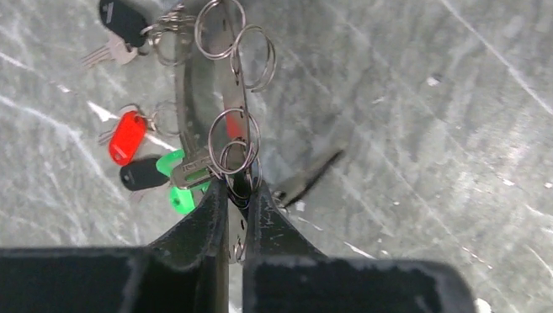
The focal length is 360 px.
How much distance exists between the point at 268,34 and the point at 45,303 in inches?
7.70

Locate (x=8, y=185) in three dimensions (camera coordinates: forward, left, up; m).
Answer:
(0.337, 0.258, -0.028)

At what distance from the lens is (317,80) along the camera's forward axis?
20.9 cm

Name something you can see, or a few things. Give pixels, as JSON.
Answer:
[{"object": "keyring", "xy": [220, 29]}]

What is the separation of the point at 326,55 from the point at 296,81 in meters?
0.02

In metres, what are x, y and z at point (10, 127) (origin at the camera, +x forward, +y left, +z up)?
(0.306, 0.234, 0.025)

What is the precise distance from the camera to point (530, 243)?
0.679ft

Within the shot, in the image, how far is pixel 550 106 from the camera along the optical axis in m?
0.18

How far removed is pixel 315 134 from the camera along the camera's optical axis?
22.2 centimetres

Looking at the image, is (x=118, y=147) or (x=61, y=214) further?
(x=61, y=214)

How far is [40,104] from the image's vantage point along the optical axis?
0.28m

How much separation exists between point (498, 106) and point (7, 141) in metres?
0.38

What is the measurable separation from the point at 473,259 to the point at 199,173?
0.17 metres

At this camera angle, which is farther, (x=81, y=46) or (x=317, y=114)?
(x=81, y=46)

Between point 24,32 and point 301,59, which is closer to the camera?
point 301,59

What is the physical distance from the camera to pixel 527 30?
17.0 centimetres

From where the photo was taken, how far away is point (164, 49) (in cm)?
23.1

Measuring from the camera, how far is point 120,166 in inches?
11.00
